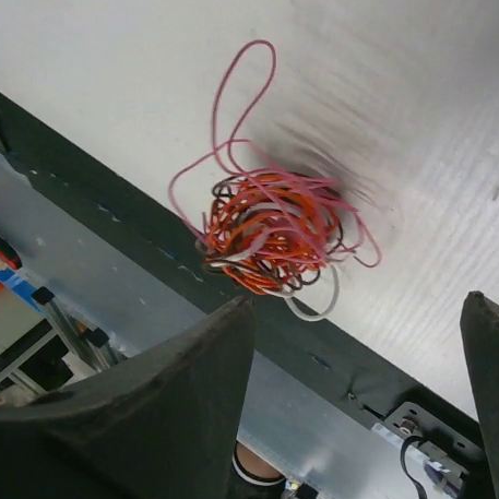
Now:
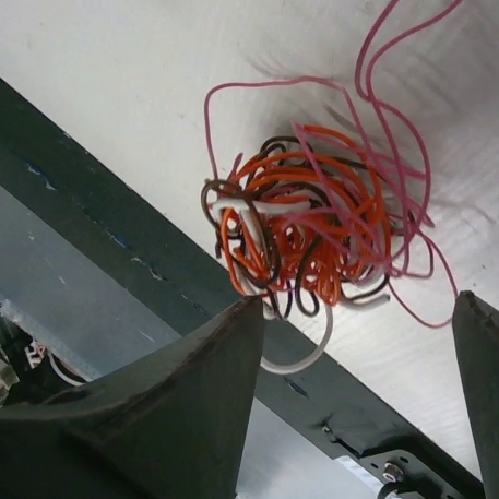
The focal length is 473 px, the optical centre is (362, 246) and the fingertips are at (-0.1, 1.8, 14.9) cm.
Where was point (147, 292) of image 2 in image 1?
[196, 294]
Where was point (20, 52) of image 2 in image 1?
[76, 118]
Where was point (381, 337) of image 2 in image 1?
[360, 293]
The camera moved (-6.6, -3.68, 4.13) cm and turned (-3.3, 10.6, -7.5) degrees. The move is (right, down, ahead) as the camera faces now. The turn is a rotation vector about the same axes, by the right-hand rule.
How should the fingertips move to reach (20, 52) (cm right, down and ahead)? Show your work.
Match in image 1: (76, 118)
Lens distortion: small
With the camera's turn undone = (76, 118) rotated by (3.3, -10.6, 7.5) degrees = (-43, 18)
Parallax in x = -43 - 20 = -63 px
Pixels from centre = -43 - 362 = -405 px
Depth = (focal length * move right - pixels from centre * move ahead) / parallax = (473 * (-6.6) - (-405) * 4.13) / (-63) = (-3121.8 - (-1672.65)) / (-63) = -1449.15 / (-63) = 23.0 cm
Right of the camera ~ -16.9 cm
Down from the camera ~ -9.6 cm
From the fingertips = (right, down, depth) - fingertips = (-16.9, -9.6, 23.0) - (-0.1, 1.8, 14.9) = (-16.8, -11.4, 8.1) cm
Between the fingers? no
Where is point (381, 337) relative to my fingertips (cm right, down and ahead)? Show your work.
Match in image 1: (360, 293)
Lens distortion: small
With the camera's turn undone = (360, 293) rotated by (3.3, -10.6, 7.5) degrees = (267, 260)
Parallax in x = 267 - 381 = -114 px
Pixels from centre = 267 - 362 = -95 px
Depth = (focal length * move right - pixels from centre * move ahead) / parallax = (473 * (-6.6) - (-95) * 4.13) / (-114) = (-3121.8 - (-392.35)) / (-114) = -2729.45 / (-114) = 23.9 cm
Right of the camera = (x - centre x) * depth / focal length = (381 - 362) * 23.9 / 473 = 1.0 cm
Down from the camera = (y - centre y) * depth / focal length = (337 - 246) * 23.9 / 473 = 4.6 cm
From the fingertips = (right, down, depth) - fingertips = (1.0, 4.6, 23.9) - (-0.1, 1.8, 14.9) = (1.1, 2.8, 9.0) cm
Between the fingers? no
